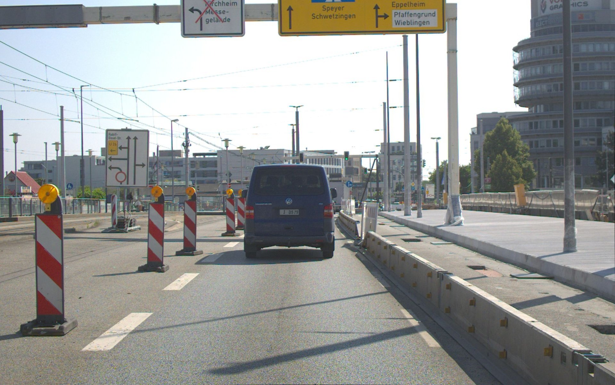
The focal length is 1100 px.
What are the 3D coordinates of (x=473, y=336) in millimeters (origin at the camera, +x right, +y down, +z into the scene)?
(1579, 1373, 10301)

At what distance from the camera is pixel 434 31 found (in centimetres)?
3796

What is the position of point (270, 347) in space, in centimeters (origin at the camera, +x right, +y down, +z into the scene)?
(-32, 146, 1013)

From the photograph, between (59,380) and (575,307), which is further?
(575,307)

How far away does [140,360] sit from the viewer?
9421mm

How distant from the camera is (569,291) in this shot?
1650cm

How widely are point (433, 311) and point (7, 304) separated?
5285mm

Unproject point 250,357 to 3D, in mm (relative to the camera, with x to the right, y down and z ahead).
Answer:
(-479, 1462, 9550)

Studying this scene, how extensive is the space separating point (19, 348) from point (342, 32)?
29000 mm

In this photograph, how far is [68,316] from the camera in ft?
36.6

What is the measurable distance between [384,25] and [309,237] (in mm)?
17842

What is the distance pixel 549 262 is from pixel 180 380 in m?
12.5

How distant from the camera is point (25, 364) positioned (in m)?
9.08

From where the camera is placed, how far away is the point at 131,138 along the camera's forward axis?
1497 inches

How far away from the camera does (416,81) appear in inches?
2325

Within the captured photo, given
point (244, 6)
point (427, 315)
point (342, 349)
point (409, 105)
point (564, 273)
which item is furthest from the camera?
point (409, 105)

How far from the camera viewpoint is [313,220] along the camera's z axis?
2163cm

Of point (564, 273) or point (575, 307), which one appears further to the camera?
point (564, 273)

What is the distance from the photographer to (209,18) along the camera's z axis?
38079mm

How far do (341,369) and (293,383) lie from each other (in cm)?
79

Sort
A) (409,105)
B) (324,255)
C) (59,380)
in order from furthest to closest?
1. (409,105)
2. (324,255)
3. (59,380)

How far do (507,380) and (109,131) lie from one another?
101 feet

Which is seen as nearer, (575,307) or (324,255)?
(575,307)
